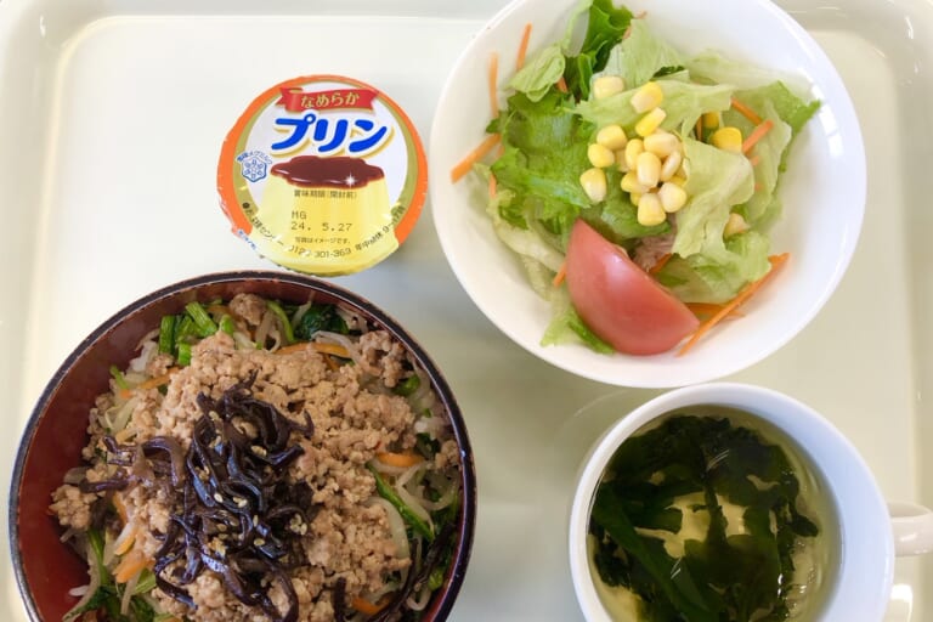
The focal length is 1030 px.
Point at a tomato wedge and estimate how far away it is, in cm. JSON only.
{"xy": [622, 297], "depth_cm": 33.9}
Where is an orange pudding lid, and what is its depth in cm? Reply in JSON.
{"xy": [322, 175], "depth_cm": 35.3}
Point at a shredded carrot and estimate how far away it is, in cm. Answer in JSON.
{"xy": [734, 303], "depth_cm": 35.7}
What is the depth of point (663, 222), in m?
0.352
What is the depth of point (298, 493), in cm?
32.1
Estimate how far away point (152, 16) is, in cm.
42.1
